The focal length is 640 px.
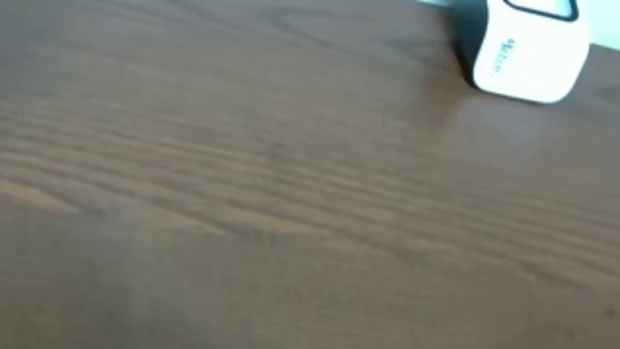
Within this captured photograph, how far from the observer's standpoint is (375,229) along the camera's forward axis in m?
0.353

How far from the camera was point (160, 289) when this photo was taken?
0.285 m

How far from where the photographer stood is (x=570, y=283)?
359 millimetres

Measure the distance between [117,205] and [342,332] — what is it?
0.128 metres

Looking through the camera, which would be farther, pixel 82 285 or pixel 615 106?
pixel 615 106

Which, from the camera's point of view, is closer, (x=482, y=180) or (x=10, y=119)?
(x=10, y=119)

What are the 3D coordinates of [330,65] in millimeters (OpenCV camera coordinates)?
(15, -81, 479)

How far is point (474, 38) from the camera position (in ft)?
1.677

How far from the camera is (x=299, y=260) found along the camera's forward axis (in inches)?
12.60

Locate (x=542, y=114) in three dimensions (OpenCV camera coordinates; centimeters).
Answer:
(18.7, -4.8, 50.8)

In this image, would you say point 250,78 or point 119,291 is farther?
point 250,78

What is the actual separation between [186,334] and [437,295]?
0.132 m

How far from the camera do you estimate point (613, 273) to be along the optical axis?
0.376 meters

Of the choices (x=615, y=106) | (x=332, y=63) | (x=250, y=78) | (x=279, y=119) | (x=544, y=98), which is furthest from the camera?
(x=615, y=106)

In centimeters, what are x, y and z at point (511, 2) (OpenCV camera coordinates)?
(15.4, -13.1, 48.8)

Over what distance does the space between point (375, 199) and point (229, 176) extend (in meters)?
0.086

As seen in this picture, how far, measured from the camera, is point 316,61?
0.479 meters

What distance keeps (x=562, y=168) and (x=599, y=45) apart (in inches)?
10.48

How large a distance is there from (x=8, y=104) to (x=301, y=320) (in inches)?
8.09

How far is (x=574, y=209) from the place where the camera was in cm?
41.8

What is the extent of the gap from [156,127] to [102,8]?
0.453 ft

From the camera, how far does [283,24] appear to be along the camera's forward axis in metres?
0.512

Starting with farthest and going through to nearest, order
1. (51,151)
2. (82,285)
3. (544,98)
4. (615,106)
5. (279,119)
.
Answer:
(615,106) → (544,98) → (279,119) → (51,151) → (82,285)
